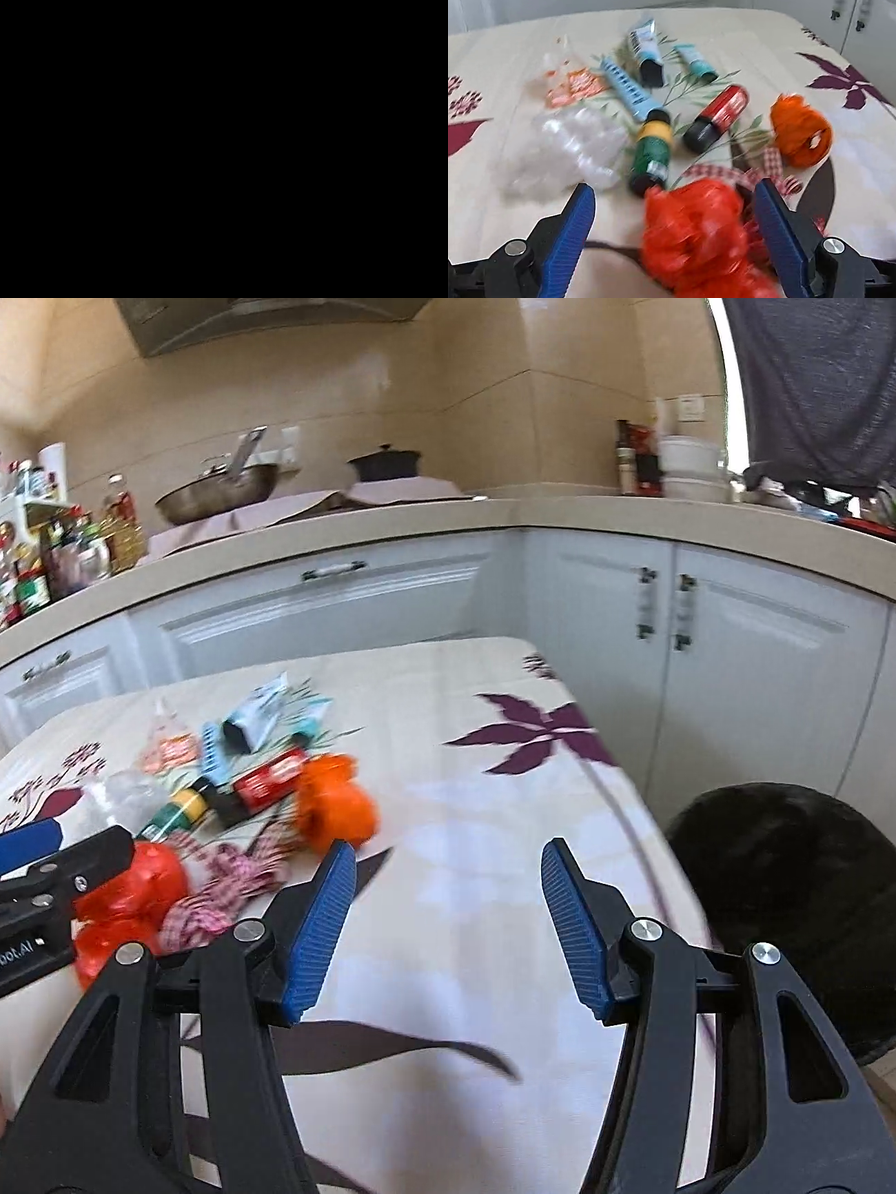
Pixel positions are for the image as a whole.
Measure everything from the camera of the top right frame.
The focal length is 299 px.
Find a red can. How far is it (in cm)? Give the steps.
Pixel: (718, 113)
Opposite edges: (705, 108), (727, 130)
Size in the image = √((727 − 705)² + (130 − 108)²) = 31 px
Real size ≈ 2.3 cm
Depth = focal length × real size / size in the image = 299 × 2.3 / 31 = 22.2 cm
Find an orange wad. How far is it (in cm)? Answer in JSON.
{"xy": [803, 132], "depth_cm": 18.8}
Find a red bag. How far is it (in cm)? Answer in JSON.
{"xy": [709, 263], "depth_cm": 10.9}
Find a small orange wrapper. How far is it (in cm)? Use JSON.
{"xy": [575, 86], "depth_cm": 25.6}
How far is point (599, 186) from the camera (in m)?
0.178
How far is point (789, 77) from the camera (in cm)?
30.1
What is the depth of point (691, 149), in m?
0.210
